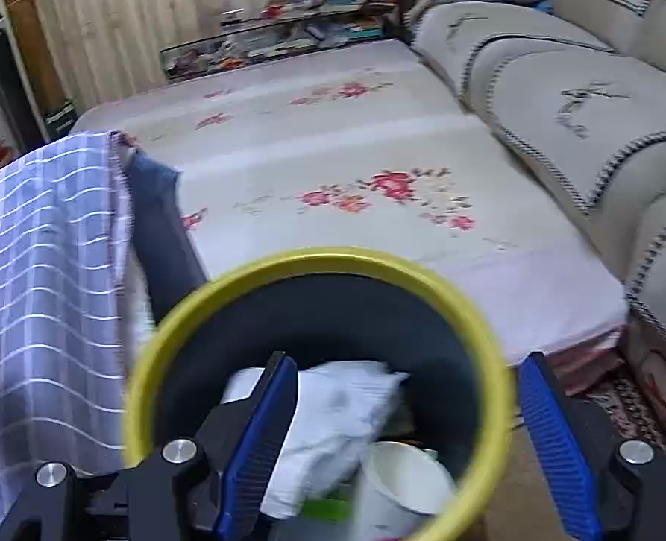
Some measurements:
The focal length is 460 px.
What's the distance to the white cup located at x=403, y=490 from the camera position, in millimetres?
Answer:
Approximately 287 mm
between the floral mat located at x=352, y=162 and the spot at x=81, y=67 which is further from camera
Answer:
The spot at x=81, y=67
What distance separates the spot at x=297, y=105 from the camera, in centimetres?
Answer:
Approximately 166.7 cm
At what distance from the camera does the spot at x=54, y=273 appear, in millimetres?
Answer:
Approximately 298 mm
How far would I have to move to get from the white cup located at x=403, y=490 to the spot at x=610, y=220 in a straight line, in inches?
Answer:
Approximately 28.8 in
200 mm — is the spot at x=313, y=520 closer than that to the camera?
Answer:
No
